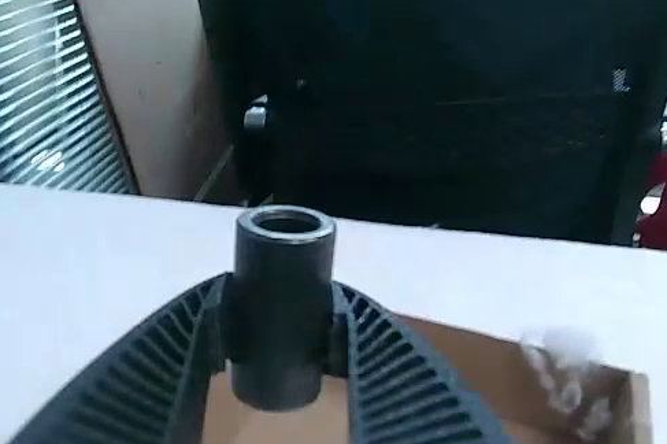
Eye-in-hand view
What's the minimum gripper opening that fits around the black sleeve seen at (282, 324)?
20 mm.
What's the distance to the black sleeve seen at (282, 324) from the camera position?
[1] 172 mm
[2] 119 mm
2
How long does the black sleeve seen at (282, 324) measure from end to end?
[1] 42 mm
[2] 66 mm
1
